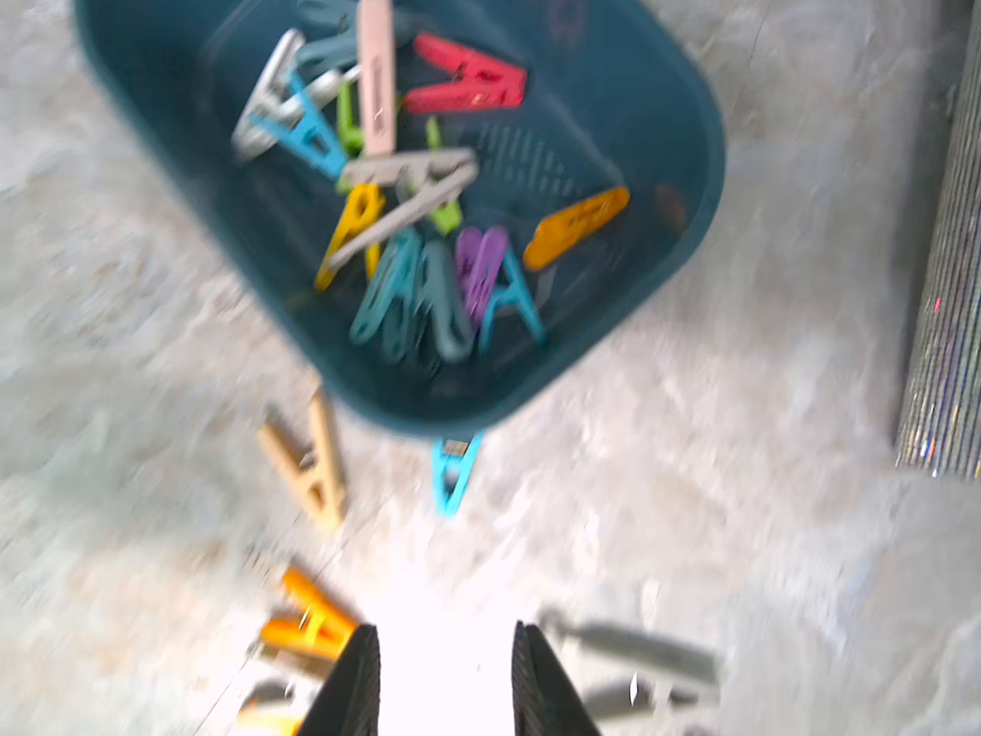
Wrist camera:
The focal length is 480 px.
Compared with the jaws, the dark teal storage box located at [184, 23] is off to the left.
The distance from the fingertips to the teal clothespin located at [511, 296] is 15.4 centimeters.
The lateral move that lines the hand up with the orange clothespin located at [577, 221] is 6.3 centimeters to the right.
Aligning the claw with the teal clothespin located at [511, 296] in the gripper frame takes 3.5 centimeters to the right and 2.2 centimeters up.
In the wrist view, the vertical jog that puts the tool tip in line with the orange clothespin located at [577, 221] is 5.1 centimeters up.
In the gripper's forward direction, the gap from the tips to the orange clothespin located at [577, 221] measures 15.6 centimeters.
